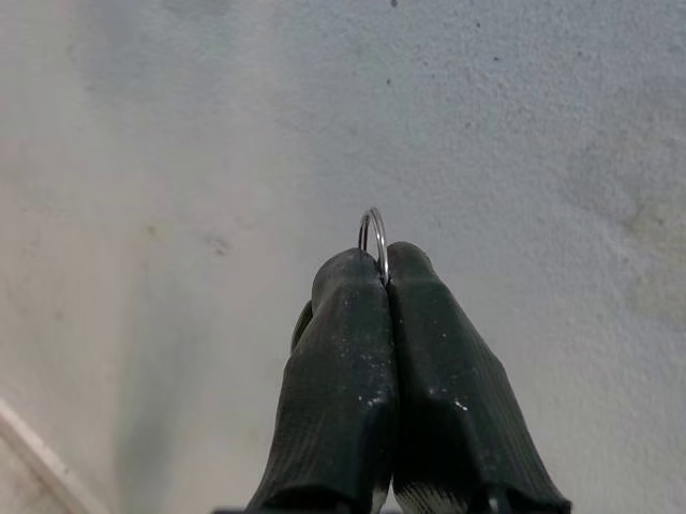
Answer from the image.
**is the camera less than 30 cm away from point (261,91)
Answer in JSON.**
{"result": true}

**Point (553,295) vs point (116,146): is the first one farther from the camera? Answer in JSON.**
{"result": false}

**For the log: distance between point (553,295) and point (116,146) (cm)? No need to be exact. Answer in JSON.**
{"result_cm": 33}

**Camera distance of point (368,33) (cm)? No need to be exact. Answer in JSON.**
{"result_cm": 21}

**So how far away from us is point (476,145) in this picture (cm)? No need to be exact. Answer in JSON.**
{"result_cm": 20}

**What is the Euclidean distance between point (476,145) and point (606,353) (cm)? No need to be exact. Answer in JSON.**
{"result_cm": 11}

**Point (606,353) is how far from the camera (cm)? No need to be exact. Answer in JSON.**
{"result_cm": 20}

